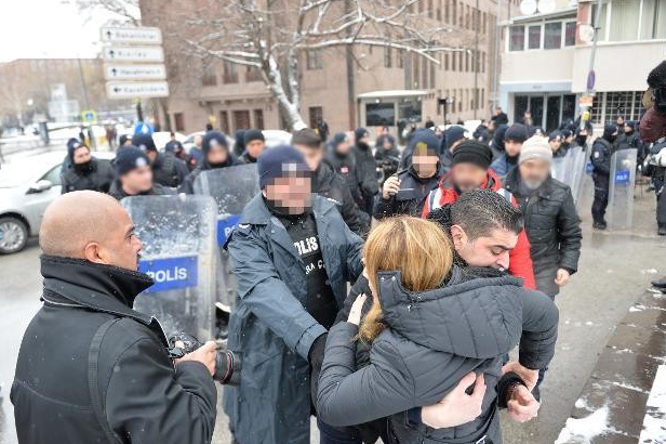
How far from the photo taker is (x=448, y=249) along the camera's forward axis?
1379 millimetres

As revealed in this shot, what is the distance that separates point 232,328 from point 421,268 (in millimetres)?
1402

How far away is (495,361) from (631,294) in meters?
4.68

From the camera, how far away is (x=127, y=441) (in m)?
1.29

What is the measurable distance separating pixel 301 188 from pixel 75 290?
44.7 inches

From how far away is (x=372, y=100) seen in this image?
2887 cm

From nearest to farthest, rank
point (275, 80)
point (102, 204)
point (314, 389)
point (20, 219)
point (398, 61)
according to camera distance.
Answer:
1. point (102, 204)
2. point (314, 389)
3. point (20, 219)
4. point (275, 80)
5. point (398, 61)

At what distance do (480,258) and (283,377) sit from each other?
115 centimetres

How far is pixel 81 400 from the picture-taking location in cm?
125

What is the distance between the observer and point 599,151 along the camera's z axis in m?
8.14

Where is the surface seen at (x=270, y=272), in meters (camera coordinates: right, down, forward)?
(-0.28, 0.22, 2.15)

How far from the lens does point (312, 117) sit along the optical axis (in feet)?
98.7

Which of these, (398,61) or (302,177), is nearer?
(302,177)

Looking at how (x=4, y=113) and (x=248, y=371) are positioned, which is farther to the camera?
(x=4, y=113)

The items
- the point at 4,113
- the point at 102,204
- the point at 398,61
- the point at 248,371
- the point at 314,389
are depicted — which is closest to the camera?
the point at 102,204

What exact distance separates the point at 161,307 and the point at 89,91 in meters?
58.6

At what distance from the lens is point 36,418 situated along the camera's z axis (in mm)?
1335

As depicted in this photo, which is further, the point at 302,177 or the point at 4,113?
the point at 4,113

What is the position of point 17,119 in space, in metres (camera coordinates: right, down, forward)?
(-39.29, -12.73, 60.50)

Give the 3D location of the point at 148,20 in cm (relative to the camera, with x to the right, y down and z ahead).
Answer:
(-889, -972, 2344)

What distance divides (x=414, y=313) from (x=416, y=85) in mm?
35349

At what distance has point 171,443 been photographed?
129 cm

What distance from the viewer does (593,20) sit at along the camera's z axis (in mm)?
21516
